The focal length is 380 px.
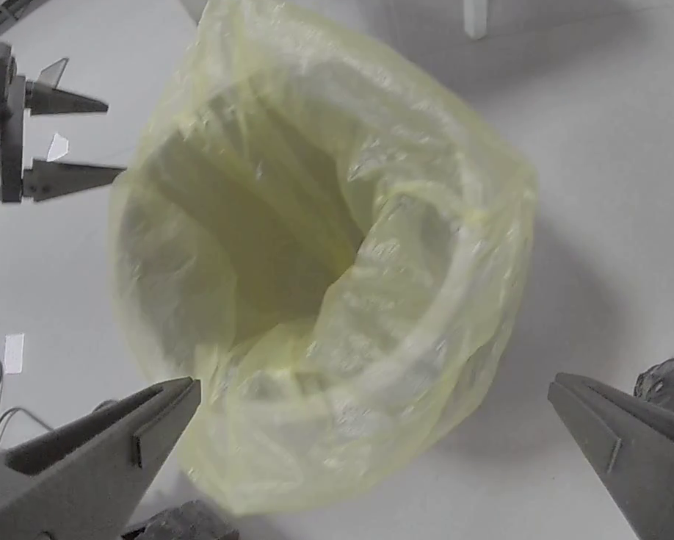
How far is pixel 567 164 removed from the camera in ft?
1.292

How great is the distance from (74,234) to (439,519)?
68.2 centimetres

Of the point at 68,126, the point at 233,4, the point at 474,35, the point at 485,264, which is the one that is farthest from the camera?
the point at 68,126

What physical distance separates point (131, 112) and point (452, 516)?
2.657 ft

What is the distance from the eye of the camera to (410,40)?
0.510 meters

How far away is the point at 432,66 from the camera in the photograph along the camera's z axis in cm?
48.8

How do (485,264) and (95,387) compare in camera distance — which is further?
(95,387)

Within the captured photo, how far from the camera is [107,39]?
80.1cm

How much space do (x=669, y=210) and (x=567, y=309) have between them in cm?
17.9

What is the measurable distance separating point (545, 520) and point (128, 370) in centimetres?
52.0

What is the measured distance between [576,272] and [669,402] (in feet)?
0.573

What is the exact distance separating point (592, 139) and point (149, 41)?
2.955 ft

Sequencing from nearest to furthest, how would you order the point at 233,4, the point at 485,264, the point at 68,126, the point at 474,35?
the point at 485,264 < the point at 233,4 < the point at 474,35 < the point at 68,126

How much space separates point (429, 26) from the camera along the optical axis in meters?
0.507

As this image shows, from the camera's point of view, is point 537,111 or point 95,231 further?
point 95,231

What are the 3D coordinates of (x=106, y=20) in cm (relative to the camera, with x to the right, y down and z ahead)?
(-67.9, -66.7, 84.8)

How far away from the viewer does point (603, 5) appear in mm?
426

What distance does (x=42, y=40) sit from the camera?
0.976 meters

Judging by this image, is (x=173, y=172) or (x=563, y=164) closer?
(x=173, y=172)

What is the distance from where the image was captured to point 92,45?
2.683ft

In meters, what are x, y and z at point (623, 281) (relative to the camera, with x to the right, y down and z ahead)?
(0.303, 0.023, 0.346)

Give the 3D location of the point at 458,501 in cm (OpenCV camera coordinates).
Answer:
(11.3, 23.2, 34.5)

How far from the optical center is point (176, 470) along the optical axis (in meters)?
0.442
